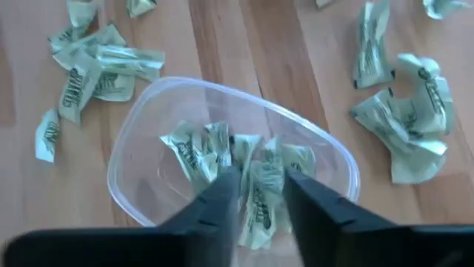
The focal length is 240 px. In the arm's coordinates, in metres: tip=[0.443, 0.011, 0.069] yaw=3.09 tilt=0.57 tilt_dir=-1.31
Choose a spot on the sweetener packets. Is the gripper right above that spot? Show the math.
Sweetener packets: at (110, 63)
Spot straight below the gripper: (273, 175)
Offset right in the image ~ -0.136 m
Offset up in the image ~ 0.093 m
Image right, in the arm's axes = (cos(yaw), sin(yaw)) = (cos(3.09), sin(3.09)) = (-0.999, 0.052)
Image up, in the arm's axes = (-sin(yaw), cos(yaw)) = (-0.052, -0.999)
Move = offset right * image right + offset up * image up = -0.136 * (-0.999, 0.052) + 0.093 * (-0.052, -0.999) = (0.131, -0.100) m
Goal = tip + move = (0.443, 0.011) + (0.131, -0.100) = (0.574, -0.089) m
Length of the move = sqrt(0.131**2 + (-0.100)**2) = 0.165 m
Lined up (within 0.02 m)? 0.165 >= 0.02, so no
